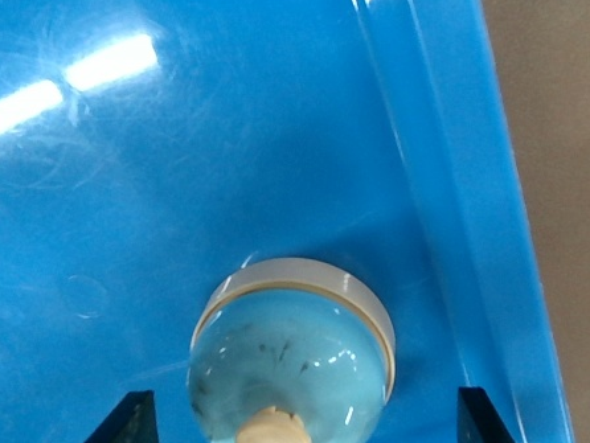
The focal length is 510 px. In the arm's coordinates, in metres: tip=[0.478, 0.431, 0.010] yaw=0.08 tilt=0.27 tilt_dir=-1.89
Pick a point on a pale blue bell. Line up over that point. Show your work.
Pale blue bell: at (291, 370)
Spot straight below the gripper: (306, 398)
Error right in the image: about 0.001 m
Error up in the image: about 0.028 m
Image right, in the arm's axes = (cos(yaw), sin(yaw)) = (cos(0.08), sin(0.08)) = (0.997, 0.080)
Image up, in the arm's axes = (-sin(yaw), cos(yaw)) = (-0.080, 0.997)
Move = error right * image right + error up * image up = 0.001 * (0.997, 0.080) + 0.028 * (-0.080, 0.997) = (-0.001, 0.028) m
Goal = tip + move = (0.478, 0.431) + (-0.001, 0.028) = (0.477, 0.459) m
Distance to move = sqrt((-0.001)^2 + 0.028^2) = 0.028 m
Lined up already (within 0.02 m)? 0.028 >= 0.02, so no
